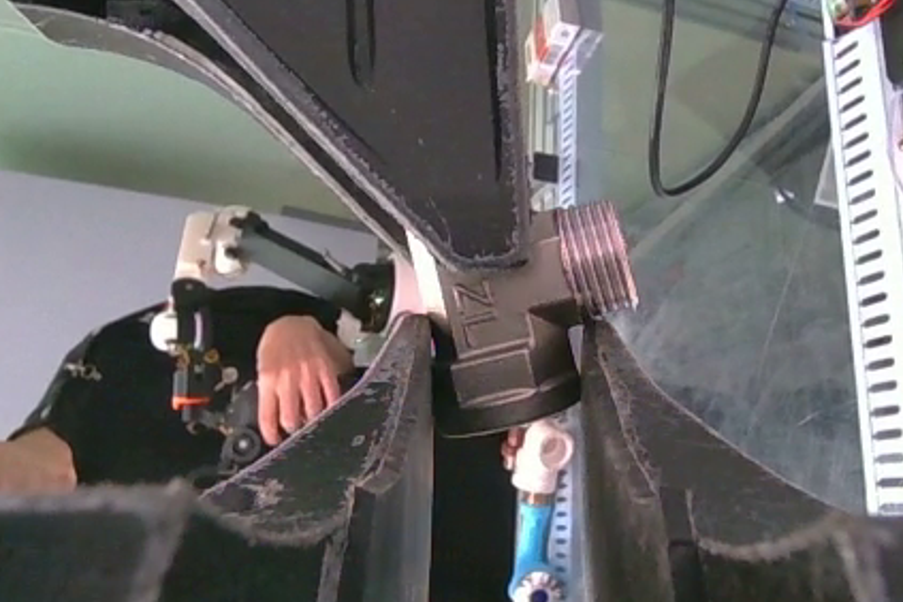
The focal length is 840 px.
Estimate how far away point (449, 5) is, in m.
0.129
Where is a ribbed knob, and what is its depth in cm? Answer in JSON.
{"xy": [594, 255], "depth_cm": 13.6}
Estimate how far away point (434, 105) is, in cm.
12.8
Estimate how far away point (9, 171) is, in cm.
190.1
